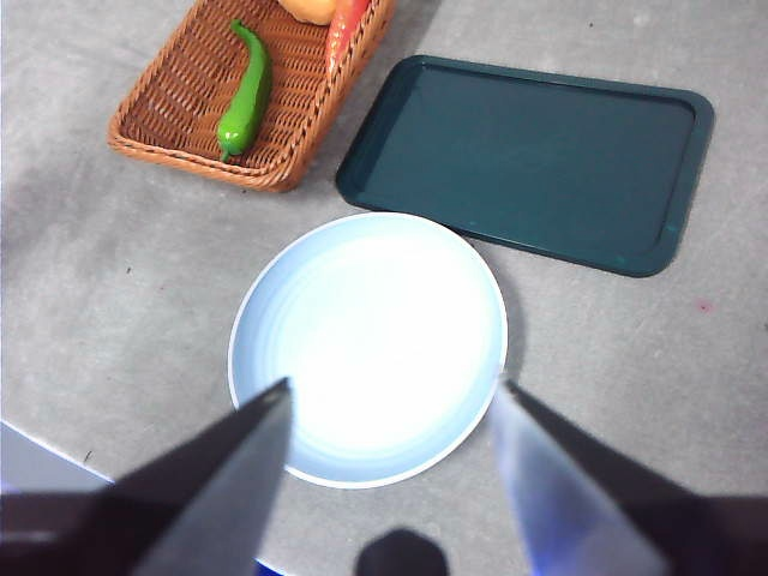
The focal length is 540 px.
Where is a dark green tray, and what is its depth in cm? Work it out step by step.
Location: (528, 163)
Endpoints: (369, 112), (694, 192)
Apparent size = √((694 - 369)² + (192 - 112)²) = 335 px
Physical size ≈ 26.5 cm
Distance from the camera = focal length · physical size / apparent size = 540 · 26.5 / 335 = 42.7 cm
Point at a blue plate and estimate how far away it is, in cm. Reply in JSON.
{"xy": [372, 343], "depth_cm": 39.0}
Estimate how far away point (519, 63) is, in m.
0.469
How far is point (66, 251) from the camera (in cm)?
49.5
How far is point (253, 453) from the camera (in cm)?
9.9
